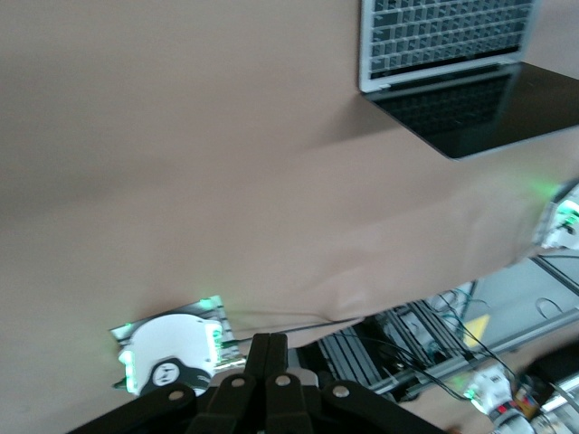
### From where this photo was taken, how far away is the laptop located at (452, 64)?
53.1 centimeters

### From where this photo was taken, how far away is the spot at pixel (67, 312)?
55.0 centimeters

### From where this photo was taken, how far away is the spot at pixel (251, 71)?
44.1 centimeters

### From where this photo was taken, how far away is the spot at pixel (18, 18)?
33.6 centimeters

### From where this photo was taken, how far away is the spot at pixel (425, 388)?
133.9 centimeters

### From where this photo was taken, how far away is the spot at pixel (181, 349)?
60.3 centimeters

